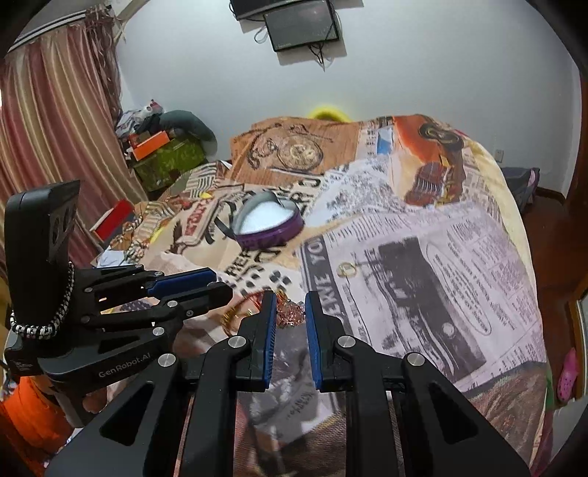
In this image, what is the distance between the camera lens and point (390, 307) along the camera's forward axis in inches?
7.10

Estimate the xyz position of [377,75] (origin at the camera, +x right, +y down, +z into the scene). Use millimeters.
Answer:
(521, -960, 965)

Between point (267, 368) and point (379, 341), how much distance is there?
0.12 meters

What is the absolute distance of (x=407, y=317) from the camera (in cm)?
17.2

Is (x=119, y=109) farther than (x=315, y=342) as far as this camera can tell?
Yes

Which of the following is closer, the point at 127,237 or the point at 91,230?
the point at 127,237

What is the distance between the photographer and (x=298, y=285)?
222mm

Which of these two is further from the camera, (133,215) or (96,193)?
(96,193)

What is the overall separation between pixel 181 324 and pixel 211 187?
99.2 centimetres

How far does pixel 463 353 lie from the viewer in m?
0.13

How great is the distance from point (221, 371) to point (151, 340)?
5.5 cm

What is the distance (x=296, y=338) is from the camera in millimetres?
175

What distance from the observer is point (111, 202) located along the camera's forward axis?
4.607 feet

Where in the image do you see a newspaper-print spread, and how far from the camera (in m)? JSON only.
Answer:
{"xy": [423, 257], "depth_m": 0.224}

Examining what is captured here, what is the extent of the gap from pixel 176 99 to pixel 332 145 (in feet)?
5.19

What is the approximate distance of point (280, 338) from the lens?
0.18 meters

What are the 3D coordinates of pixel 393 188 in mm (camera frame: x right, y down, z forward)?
(187, -95, 358)

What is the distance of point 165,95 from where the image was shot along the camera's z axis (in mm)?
1416
